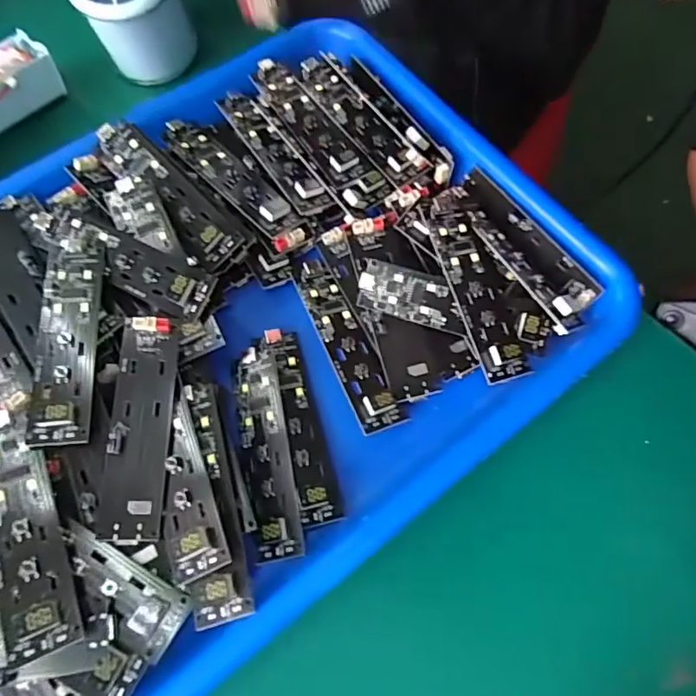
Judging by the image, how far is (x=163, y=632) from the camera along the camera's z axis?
19.3 centimetres

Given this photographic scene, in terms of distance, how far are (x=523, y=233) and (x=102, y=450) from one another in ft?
0.71

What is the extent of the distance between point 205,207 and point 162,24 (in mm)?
118

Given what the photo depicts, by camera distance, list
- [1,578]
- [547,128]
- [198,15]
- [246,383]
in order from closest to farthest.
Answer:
[1,578] → [246,383] → [198,15] → [547,128]

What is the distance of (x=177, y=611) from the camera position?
0.20 metres

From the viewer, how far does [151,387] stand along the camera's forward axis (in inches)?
8.68

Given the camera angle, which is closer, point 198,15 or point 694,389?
point 694,389

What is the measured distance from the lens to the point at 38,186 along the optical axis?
262mm

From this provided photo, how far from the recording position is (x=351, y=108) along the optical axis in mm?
287

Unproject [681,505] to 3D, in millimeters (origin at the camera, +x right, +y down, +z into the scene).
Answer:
(160, 76, 253)

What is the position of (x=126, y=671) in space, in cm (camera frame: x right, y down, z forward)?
(-7.8, 11.4, 18.6)

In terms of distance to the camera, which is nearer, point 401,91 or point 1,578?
point 1,578

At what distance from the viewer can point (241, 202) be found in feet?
0.86

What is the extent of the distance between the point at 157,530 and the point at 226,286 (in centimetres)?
11.9

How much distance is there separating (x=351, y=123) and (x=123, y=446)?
19.9 cm

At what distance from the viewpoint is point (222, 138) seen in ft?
0.93

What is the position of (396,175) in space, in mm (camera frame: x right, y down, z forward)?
(25, -90, 277)

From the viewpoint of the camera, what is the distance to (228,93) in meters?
0.29

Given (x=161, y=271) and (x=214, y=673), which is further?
(x=161, y=271)

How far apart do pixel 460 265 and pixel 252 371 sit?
109 millimetres

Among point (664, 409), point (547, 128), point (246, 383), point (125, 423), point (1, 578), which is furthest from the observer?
point (547, 128)

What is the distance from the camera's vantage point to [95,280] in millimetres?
234

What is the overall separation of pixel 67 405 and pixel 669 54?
555 millimetres
